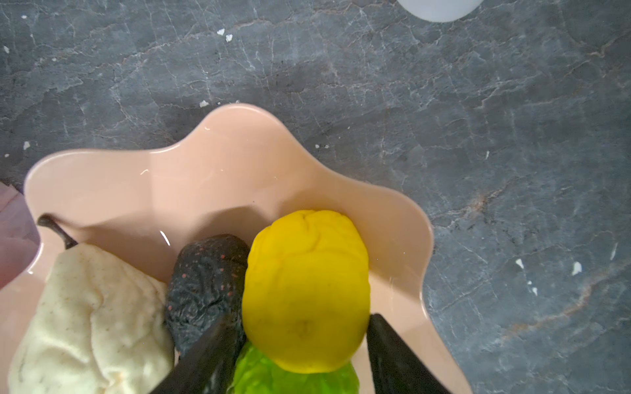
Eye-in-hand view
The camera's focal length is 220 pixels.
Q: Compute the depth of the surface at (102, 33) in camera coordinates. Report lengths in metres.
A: 0.170 m.
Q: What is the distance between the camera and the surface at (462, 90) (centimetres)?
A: Roughly 17.7 cm.
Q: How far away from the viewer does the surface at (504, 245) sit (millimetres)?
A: It's roughly 179 mm from the lens.
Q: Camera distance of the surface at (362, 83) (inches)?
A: The camera is 6.9 in from the surface at (362, 83).
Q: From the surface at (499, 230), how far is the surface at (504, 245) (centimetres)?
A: Roughly 1.2 cm in a straight line.
